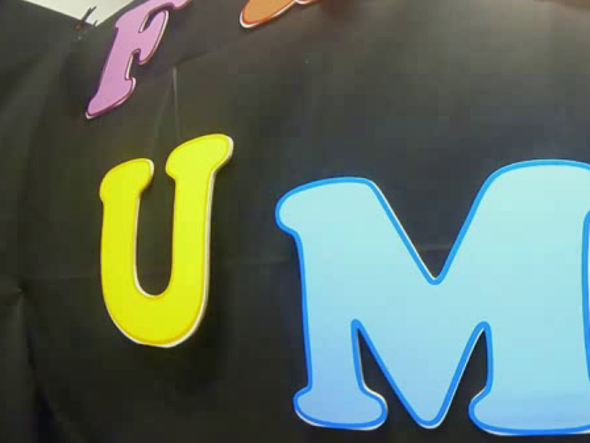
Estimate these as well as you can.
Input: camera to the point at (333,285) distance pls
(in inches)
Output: 16.2 in from the camera.
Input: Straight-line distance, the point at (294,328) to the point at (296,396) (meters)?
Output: About 0.084 m, straight-line.
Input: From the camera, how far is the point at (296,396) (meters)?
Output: 0.434 m from the camera.
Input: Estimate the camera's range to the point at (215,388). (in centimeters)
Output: Estimated at 51.2 cm.
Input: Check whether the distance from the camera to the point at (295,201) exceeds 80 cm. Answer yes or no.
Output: no
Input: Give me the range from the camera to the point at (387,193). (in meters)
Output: Somewhere near 0.401 m.
